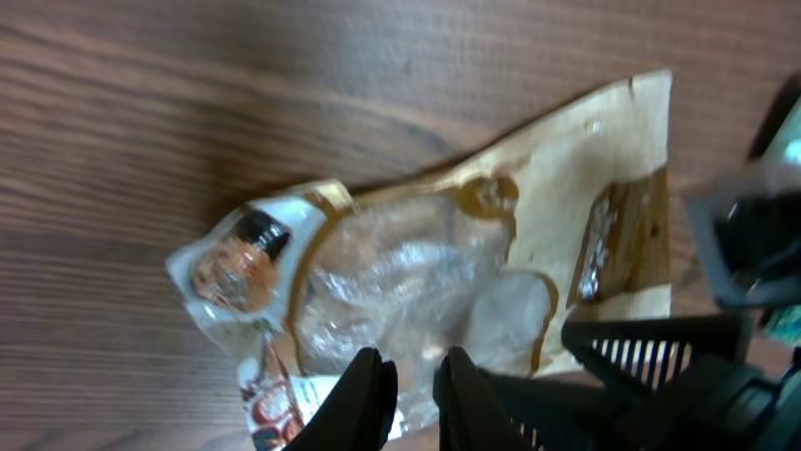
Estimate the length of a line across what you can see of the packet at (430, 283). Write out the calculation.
True size ≈ 22.4 cm
Opposite edges: (226, 351), (666, 207)
Size in pixels = √((666 − 226)² + (351 − 207)²) = 463 px
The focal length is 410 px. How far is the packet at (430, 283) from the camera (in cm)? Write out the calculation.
Depth = focal length × true size / size in pixels = 410 × 22.4 / 463 = 19.8 cm
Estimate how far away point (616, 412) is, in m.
0.121
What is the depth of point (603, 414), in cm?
12.0
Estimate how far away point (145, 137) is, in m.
0.149
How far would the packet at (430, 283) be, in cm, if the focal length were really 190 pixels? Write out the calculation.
Depth = focal length × true size / size in pixels = 190 × 22.4 / 463 = 9.2 cm
